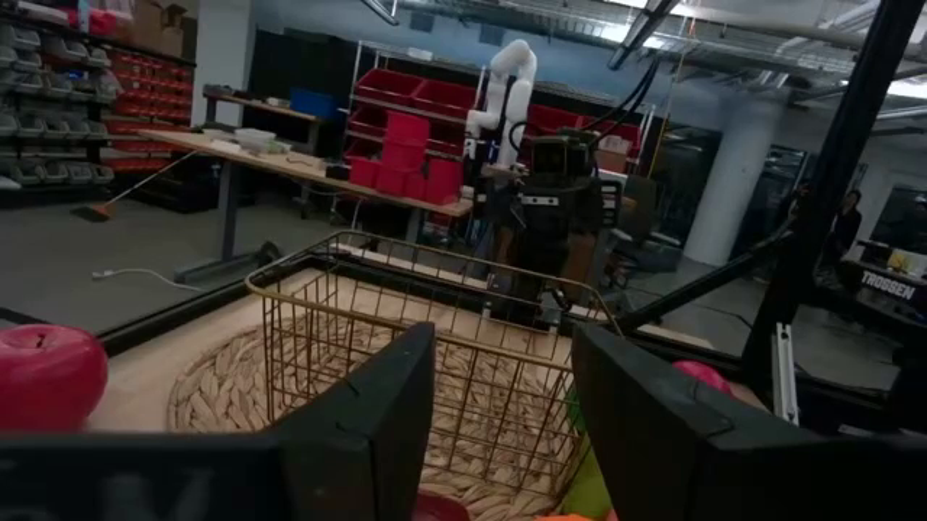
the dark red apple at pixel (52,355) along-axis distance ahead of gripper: 166 mm
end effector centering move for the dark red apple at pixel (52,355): Left: 280 mm; down: 103 mm
